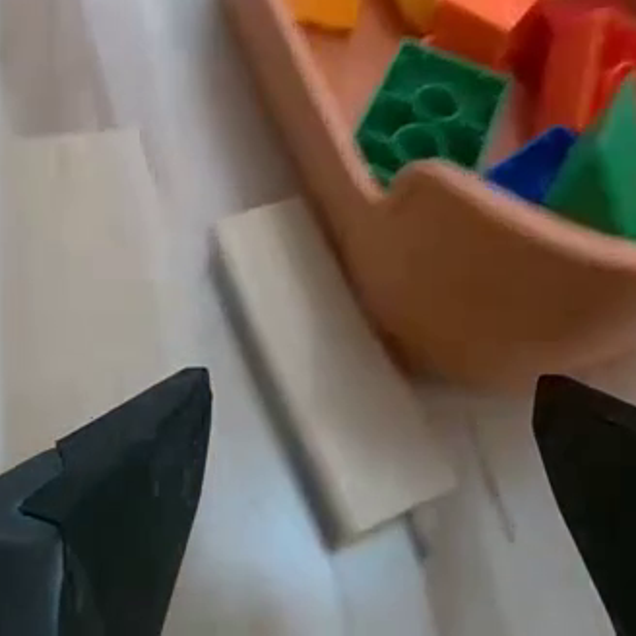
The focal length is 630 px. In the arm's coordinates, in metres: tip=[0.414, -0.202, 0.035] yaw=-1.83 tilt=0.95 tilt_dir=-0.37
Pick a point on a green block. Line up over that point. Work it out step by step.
Green block: at (437, 101)
Where the gripper would land: (353, 441)
Gap right in the picture: about 0.022 m
Gap up in the picture: about 0.088 m
Picture right, in the arm's axes = (cos(yaw), sin(yaw)) = (cos(-1.83), sin(-1.83)) = (-0.256, -0.967)
Picture up, in the arm's axes = (-sin(yaw), cos(yaw)) = (0.967, -0.256)
Move = gap right * picture right + gap up * picture up = 0.022 * (-0.256, -0.967) + 0.088 * (0.967, -0.256) = (0.079, -0.044) m
New position = tip + move = (0.414, -0.202) + (0.079, -0.044) = (0.493, -0.246) m
Distance to move = sqrt(0.079^2 + (-0.044)^2) = 0.090 m
Lined up before moving (within 0.02 m)? 0.090 >= 0.02, so no
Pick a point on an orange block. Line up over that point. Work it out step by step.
Orange block: at (485, 6)
Where the gripper would land: (353, 441)
Gap right in the picture: about 0.033 m
Gap up in the picture: about 0.111 m
Picture right, in the arm's axes = (cos(yaw), sin(yaw)) = (cos(-1.83), sin(-1.83)) = (-0.256, -0.967)
Picture up, in the arm's axes = (-sin(yaw), cos(yaw)) = (0.967, -0.256)
Move = gap right * picture right + gap up * picture up = 0.033 * (-0.256, -0.967) + 0.111 * (0.967, -0.256) = (0.099, -0.060) m
New position = tip + move = (0.414, -0.202) + (0.099, -0.060) = (0.513, -0.262) m
Distance to move = sqrt(0.099^2 + (-0.060)^2) = 0.116 m
Lined up before moving (within 0.02 m)? 0.116 >= 0.02, so no
